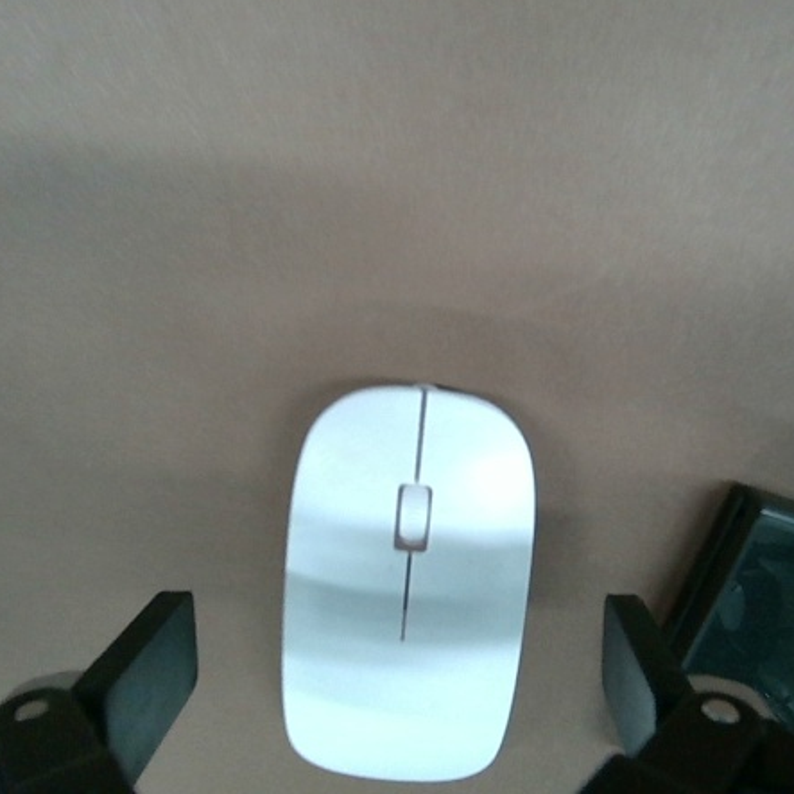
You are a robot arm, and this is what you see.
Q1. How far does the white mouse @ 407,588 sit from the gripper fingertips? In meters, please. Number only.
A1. 0.015

